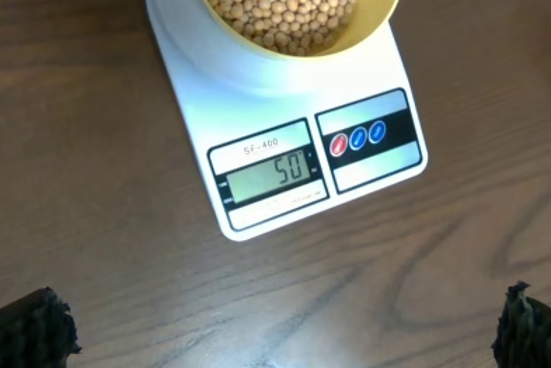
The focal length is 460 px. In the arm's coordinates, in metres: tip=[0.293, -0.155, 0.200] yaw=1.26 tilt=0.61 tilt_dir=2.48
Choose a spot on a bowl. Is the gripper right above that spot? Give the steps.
Bowl: pixel (379, 7)
Spot straight below the gripper: (210, 248)
Offset right in the image ≈ 0.085 m
Offset up in the image ≈ 0.140 m
Image right, in the arm's axes = (cos(yaw), sin(yaw)) = (cos(1.26), sin(1.26)) = (0.306, 0.952)
Image up, in the arm's axes = (-sin(yaw), cos(yaw)) = (-0.952, 0.306)
Move = offset right × image right + offset up × image up = 0.085 × (0.306, 0.952) + 0.140 × (-0.952, 0.306) = (-0.107, 0.124) m
Target = tip + move = (0.293, -0.155) + (-0.107, 0.124) = (0.186, -0.031) m
Length of the move = √((-0.107)² + 0.124²) = 0.164 m
Lined up (within 0.02 m)? 0.164 ≥ 0.02, so no
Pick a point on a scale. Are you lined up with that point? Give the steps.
Scale: pixel (397, 162)
Spot straight below the gripper: (210, 248)
Offset right in the image ≈ 0.124 m
Offset up in the image ≈ 0.059 m
Image right, in the arm's axes = (cos(yaw), sin(yaw)) = (cos(1.26), sin(1.26)) = (0.306, 0.952)
Image up, in the arm's axes = (-sin(yaw), cos(yaw)) = (-0.952, 0.306)
Move = offset right × image right + offset up × image up = 0.124 × (0.306, 0.952) + 0.059 × (-0.952, 0.306) = (-0.018, 0.136) m
Target = tip + move = (0.293, -0.155) + (-0.018, 0.136) = (0.275, -0.019) m
Length of the move = √((-0.018)² + 0.136²) = 0.137 m
Lined up (within 0.02 m)? 0.137 ≥ 0.02, so no
